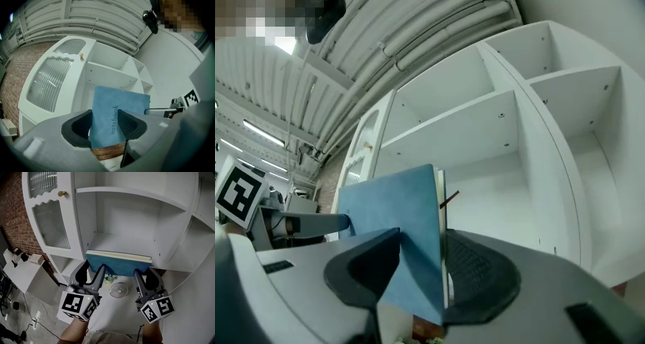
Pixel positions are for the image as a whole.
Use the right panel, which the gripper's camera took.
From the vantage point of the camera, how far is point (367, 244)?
70 mm

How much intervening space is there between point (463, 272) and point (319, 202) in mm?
2808

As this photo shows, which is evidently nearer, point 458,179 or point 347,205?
point 347,205

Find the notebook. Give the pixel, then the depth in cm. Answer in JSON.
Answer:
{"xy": [395, 209], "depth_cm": 11.6}

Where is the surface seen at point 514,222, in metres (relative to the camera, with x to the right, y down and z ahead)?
(0.238, 0.141, 0.306)

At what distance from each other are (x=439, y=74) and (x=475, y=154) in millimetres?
348

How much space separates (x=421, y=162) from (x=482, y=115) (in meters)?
0.26

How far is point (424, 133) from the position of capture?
12.20 inches

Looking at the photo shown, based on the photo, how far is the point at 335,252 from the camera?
0.173ft

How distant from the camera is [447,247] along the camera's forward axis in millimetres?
102

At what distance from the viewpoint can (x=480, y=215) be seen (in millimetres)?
370

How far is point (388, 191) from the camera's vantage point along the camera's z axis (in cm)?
12.2

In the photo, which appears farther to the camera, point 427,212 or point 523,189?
point 523,189

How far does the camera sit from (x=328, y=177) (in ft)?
6.50

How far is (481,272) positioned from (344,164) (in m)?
0.63

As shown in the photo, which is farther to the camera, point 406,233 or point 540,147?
point 540,147

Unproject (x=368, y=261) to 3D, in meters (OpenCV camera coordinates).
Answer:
(-0.038, 0.057, 0.065)

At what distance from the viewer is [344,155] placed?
1.74m
